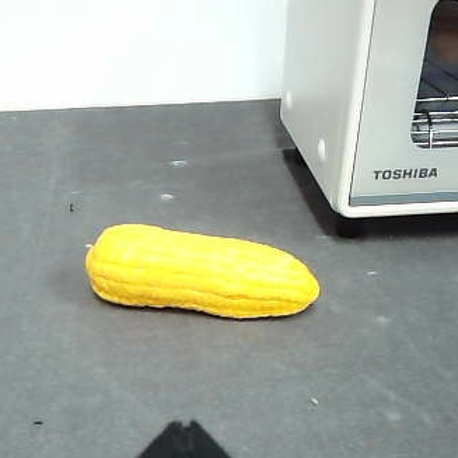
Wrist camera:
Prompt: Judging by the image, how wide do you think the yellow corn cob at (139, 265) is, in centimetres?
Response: 4.4

